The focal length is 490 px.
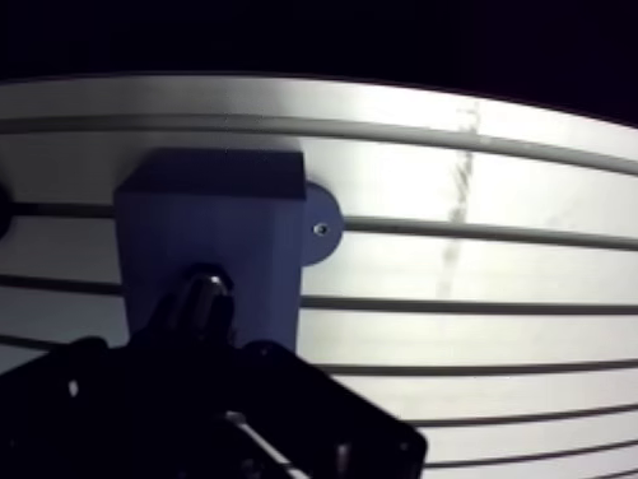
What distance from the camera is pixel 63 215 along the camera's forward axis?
0.828ft

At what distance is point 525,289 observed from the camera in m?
0.281

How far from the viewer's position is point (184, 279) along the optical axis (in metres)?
0.189

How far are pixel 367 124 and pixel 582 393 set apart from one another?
0.872 ft

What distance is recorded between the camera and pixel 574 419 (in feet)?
1.113

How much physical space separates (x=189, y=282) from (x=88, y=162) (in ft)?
0.378

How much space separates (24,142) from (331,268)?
0.611 feet

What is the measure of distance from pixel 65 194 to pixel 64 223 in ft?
0.060

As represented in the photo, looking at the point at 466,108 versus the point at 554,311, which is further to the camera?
the point at 554,311

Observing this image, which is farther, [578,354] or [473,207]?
[578,354]

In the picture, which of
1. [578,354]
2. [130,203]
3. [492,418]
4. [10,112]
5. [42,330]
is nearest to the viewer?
[130,203]

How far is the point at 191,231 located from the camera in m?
0.180

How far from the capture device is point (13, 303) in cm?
27.2

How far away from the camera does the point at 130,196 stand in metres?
0.174

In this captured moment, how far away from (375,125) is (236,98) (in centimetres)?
7.0

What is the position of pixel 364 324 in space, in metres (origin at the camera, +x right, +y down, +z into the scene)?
(0.027, 0.050, 0.287)

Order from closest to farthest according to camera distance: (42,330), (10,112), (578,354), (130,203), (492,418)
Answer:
(130,203)
(10,112)
(42,330)
(578,354)
(492,418)

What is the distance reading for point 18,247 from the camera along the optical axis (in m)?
0.256

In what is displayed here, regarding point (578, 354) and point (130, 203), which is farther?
point (578, 354)

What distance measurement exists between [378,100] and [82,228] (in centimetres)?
17.6

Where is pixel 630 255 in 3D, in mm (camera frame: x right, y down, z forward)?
(207, 9, 276)

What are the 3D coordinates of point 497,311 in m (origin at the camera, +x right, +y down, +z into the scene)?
(0.112, 0.044, 0.290)

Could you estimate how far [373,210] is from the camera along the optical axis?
0.838 ft
